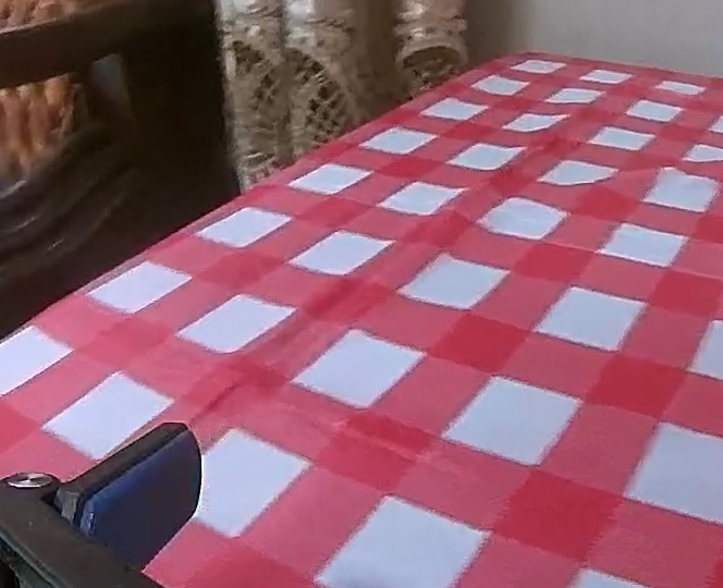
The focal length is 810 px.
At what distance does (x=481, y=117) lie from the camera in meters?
0.499

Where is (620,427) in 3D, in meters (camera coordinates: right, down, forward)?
(0.077, 0.041, 0.236)

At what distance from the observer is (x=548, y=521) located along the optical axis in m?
0.207

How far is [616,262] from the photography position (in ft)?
1.063

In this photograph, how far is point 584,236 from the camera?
1.131 ft

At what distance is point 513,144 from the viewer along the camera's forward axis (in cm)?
45.2

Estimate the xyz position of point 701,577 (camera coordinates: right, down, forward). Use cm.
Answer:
(8.2, 7.2, 18.1)

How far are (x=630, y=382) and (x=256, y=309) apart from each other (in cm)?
14.3

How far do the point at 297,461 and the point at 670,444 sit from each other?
11.0 cm

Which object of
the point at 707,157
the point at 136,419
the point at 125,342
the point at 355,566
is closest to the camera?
the point at 355,566

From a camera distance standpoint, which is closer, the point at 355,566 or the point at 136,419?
the point at 355,566

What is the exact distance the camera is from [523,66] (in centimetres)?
60.2

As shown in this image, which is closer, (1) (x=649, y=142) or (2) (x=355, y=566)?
(2) (x=355, y=566)

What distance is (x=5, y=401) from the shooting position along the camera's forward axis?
26.9 cm

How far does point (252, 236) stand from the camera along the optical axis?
14.53 inches

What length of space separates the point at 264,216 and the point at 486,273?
12.2 centimetres

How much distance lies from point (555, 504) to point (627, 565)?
2.8 centimetres

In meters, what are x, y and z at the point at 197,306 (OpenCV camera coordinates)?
(-0.065, 0.005, 0.320)

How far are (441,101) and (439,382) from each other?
31.4cm

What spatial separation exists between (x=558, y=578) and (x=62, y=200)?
64.4 cm

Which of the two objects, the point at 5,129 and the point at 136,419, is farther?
the point at 5,129

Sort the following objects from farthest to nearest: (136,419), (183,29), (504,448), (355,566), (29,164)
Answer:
(29,164) → (183,29) → (136,419) → (504,448) → (355,566)

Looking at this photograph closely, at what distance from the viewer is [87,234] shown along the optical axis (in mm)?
710
